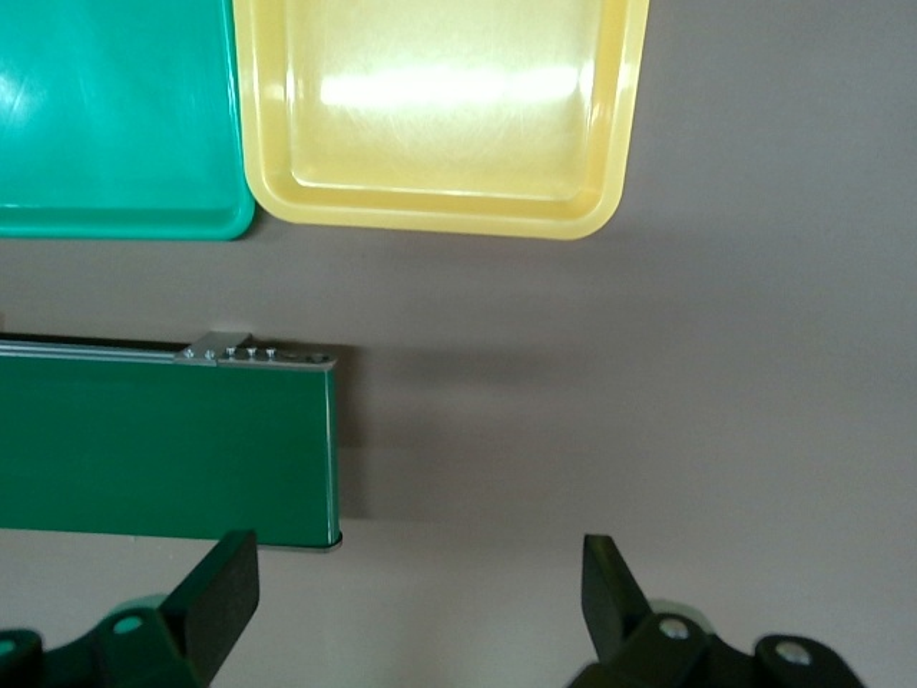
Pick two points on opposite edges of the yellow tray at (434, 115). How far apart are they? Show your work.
Real span ≈ 26.2 cm
Edges: (242, 119), (631, 119)
Apparent span = 631 − 242 = 389 px
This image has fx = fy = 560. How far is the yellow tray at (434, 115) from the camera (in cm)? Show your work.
Distance from the camera = focal length × real span / apparent span = 560 × 26.2 / 389 = 37.7 cm
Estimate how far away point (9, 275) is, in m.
0.445
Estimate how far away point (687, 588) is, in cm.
52.5
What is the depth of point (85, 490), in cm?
42.7
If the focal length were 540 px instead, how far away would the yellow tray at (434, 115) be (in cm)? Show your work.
Distance from the camera = focal length × real span / apparent span = 540 × 26.2 / 389 = 36.4 cm
